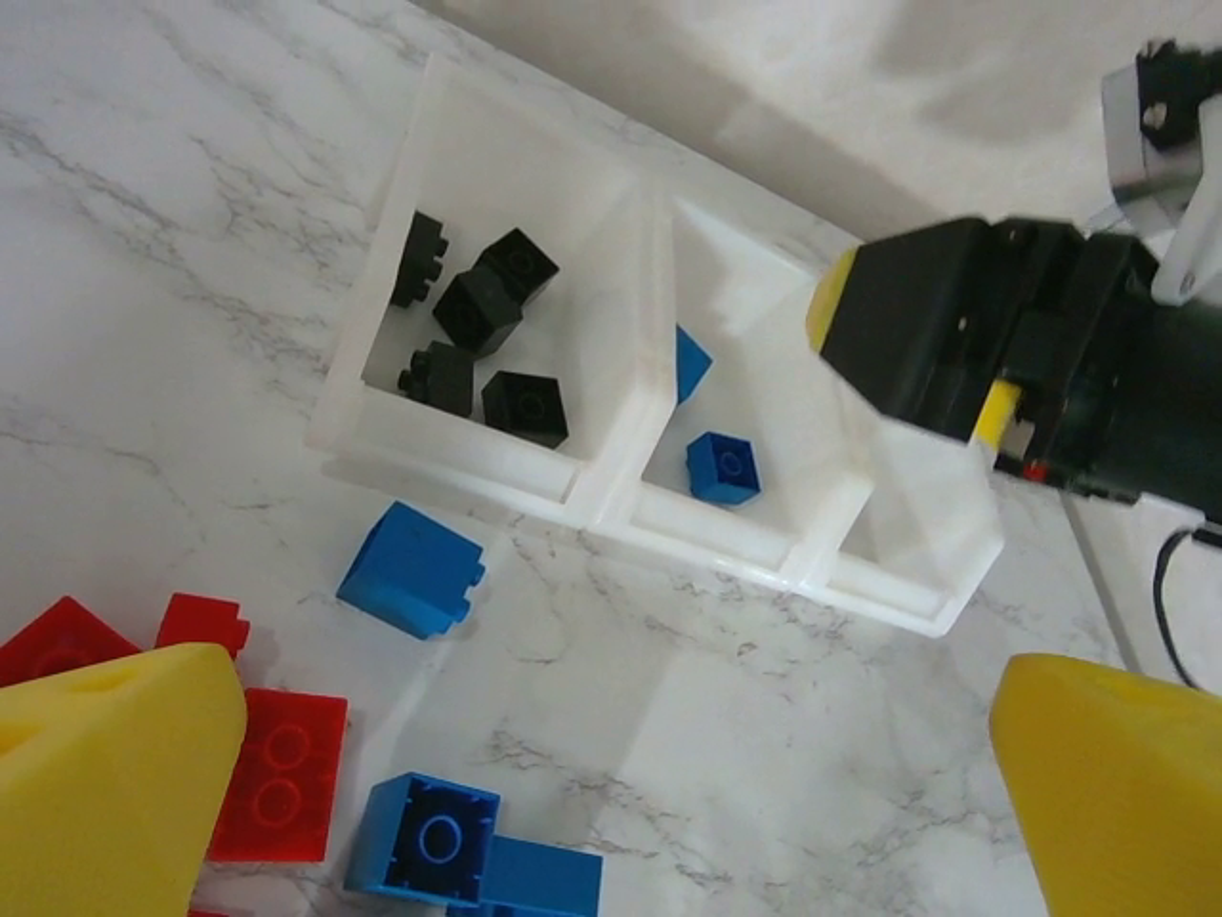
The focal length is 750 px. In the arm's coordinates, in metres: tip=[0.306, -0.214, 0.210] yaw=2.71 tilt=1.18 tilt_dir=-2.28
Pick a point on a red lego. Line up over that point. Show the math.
Red lego: pixel (273, 820)
Where the gripper would land: (280, 822)
Gap right in the image ≈ -0.002 m
Gap up in the image ≈ 0.000 m
Image right, in the arm's axes = (cos(yaw), sin(yaw)) = (cos(2.71), sin(2.71)) = (-0.908, 0.418)
Image up, in the arm's axes = (-sin(yaw), cos(yaw)) = (-0.418, -0.908)
Move = gap right × image right + gap up × image up = -0.002 × (-0.908, 0.418) + 0.000 × (-0.418, -0.908) = (0.002, -0.001) m
Target = tip + move = (0.306, -0.214) + (0.002, -0.001) = (0.308, -0.215) m
Distance to move = √(0.002² + (-0.001)²) = 0.002 m
Lined up to begin with (within 0.02 m)? 0.002 < 0.02, so yes
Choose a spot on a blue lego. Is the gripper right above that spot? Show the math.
Blue lego: pixel (413, 572)
Where the gripper would land: (280, 822)
Gap right in the image ≈ 0.024 m
Gap up in the image ≈ 0.082 m
Image right, in the arm's axes = (cos(yaw), sin(yaw)) = (cos(2.71), sin(2.71)) = (-0.908, 0.418)
Image up, in the arm's axes = (-sin(yaw), cos(yaw)) = (-0.418, -0.908)
Move = gap right × image right + gap up × image up = 0.024 × (-0.908, 0.418) + 0.082 × (-0.418, -0.908) = (-0.056, -0.064) m
Target = tip + move = (0.306, -0.214) + (-0.056, -0.064) = (0.250, -0.278) m
Distance to move = √((-0.056)² + (-0.064)²) = 0.085 m
Lined up (within 0.02 m)? 0.085 ≥ 0.02, so no
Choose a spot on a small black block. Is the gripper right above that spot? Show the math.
Small black block: pixel (524, 405)
Where the gripper would land: (280, 822)
Gap right in the image ≈ 0.062 m
Gap up in the image ≈ 0.175 m
Image right, in the arm's axes = (cos(yaw), sin(yaw)) = (cos(2.71), sin(2.71)) = (-0.908, 0.418)
Image up, in the arm's axes = (-sin(yaw), cos(yaw)) = (-0.418, -0.908)
Move = gap right × image right + gap up × image up = 0.062 × (-0.908, 0.418) + 0.175 × (-0.418, -0.908) = (-0.129, -0.133) m
Target = tip + move = (0.306, -0.214) + (-0.129, -0.133) = (0.177, -0.347) m
Distance to move = √((-0.129)² + (-0.133)²) = 0.185 m
Lined up (within 0.02 m)? 0.185 ≥ 0.02, so no
